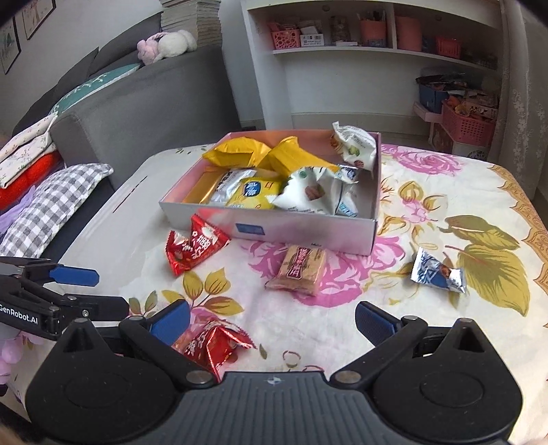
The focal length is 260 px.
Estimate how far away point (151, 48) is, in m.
0.63
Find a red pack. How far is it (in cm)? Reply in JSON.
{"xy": [195, 248], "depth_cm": 25.3}
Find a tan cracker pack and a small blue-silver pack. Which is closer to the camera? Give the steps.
Tan cracker pack: at (300, 270), depth ≈ 21.7 cm
Small blue-silver pack: at (438, 272), depth ≈ 19.4 cm
Compare the depths: 19.4 < 21.7
Closer: small blue-silver pack
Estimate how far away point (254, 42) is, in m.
0.64
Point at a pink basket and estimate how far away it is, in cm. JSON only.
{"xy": [469, 127], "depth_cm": 62.9}
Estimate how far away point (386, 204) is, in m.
0.29
